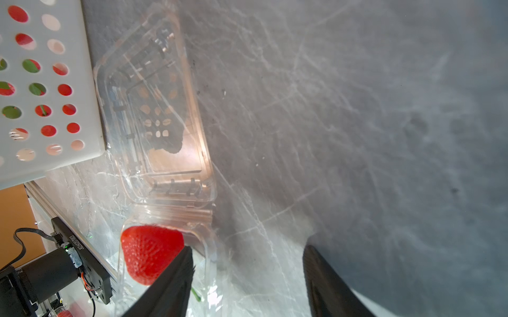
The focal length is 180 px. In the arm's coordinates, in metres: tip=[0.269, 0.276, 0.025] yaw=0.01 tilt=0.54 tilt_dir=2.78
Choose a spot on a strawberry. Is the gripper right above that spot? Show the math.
Strawberry: at (151, 252)
Spot straight below the gripper: (262, 237)
Error right in the picture ≈ -0.069 m
Error up in the picture ≈ -0.018 m
Picture right, in the arm's axes = (cos(yaw), sin(yaw)) = (cos(0.01), sin(0.01)) = (1.000, 0.010)
Picture up, in the arm's axes = (-sin(yaw), cos(yaw)) = (-0.010, 1.000)
Move = error right × picture right + error up × picture up = -0.069 × (1.000, 0.010) + (-0.018) × (-0.010, 1.000) = (-0.069, -0.019) m
New position = tip + move = (0.269, 0.276) + (-0.069, -0.019) = (0.200, 0.257) m
Length of the move = √((-0.069)² + (-0.019)²) = 0.072 m
Lined up (within 0.02 m)? 0.072 ≥ 0.02, so no
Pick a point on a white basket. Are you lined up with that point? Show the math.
White basket: at (55, 154)
Spot straight below the gripper: (262, 237)
Error right in the picture ≈ -0.173 m
Error up in the picture ≈ 0.035 m
Picture right, in the arm's axes = (cos(yaw), sin(yaw)) = (cos(0.01), sin(0.01)) = (1.000, 0.010)
Picture up, in the arm's axes = (-sin(yaw), cos(yaw)) = (-0.010, 1.000)
Move = error right × picture right + error up × picture up = -0.173 × (1.000, 0.010) + 0.035 × (-0.010, 1.000) = (-0.173, 0.033) m
New position = tip + move = (0.269, 0.276) + (-0.173, 0.033) = (0.096, 0.309) m
Length of the move = √((-0.173)² + 0.033²) = 0.176 m
Lined up (within 0.02 m)? 0.176 ≥ 0.02, so no
